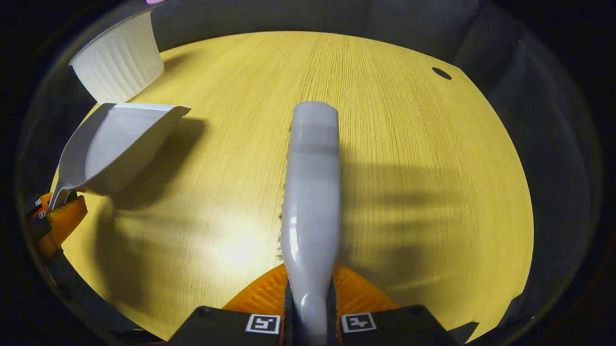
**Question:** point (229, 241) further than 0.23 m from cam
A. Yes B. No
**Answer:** B.

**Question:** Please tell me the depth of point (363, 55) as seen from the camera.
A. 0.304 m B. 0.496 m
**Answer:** A.

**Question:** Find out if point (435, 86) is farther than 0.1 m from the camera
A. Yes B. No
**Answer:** A.

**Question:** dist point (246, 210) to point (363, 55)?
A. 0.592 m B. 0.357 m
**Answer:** B.

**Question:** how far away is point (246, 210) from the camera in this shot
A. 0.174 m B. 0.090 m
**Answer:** A.

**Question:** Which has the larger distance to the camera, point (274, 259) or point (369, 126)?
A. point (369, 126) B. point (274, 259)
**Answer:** A.

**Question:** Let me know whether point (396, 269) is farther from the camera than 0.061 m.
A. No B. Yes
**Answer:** B.

